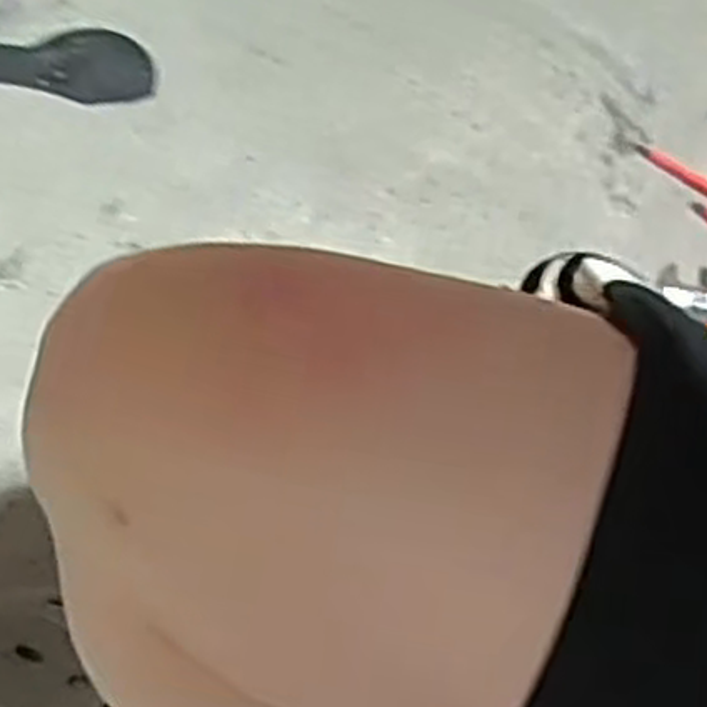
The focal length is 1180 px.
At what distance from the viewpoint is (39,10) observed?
3.608 feet

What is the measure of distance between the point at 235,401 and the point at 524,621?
4.74 inches

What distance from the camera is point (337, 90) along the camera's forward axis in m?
1.10

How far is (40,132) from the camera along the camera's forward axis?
106.0 cm

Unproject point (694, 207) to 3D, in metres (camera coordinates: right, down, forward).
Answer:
(0.309, -0.133, 1.076)

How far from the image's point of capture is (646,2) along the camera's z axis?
1.16 meters

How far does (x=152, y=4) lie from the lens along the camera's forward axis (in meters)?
1.11

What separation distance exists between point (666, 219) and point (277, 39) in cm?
39.7

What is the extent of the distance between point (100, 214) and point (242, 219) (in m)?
0.12

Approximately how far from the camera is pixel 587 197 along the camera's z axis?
42.33 inches

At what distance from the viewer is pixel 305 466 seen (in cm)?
38.0

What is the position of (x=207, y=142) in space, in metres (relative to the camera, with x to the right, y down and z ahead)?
(-0.133, -0.192, 1.071)

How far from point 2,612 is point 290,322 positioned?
1.693ft

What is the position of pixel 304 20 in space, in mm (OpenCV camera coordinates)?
(-47, -317, 1123)

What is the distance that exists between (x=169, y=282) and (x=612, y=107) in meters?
0.82

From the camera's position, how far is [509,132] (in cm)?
109.6

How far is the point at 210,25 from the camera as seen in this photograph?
3.654 ft
